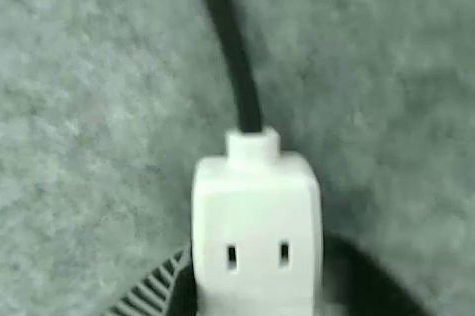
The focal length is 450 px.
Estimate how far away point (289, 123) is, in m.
0.109
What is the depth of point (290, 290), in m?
0.103
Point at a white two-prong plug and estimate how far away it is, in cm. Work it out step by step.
Pixel: (257, 229)
Edge pixels: (193, 245), (321, 239)
Apparent size = sqrt((321 - 193)**2 + (245 - 239)**2) = 128 px
True size ~ 2.8 cm
Distance = focal length * true size / apparent size = 450 * 2.8 / 128 = 9.8 cm
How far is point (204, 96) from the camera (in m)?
0.105
